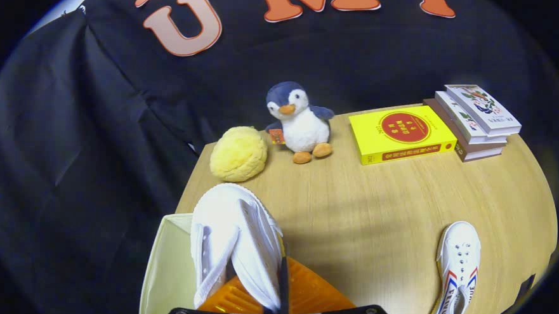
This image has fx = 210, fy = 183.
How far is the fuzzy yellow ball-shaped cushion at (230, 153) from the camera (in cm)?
56.0
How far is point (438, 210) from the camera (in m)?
0.320
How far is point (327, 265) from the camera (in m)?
0.346
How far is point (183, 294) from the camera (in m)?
0.318
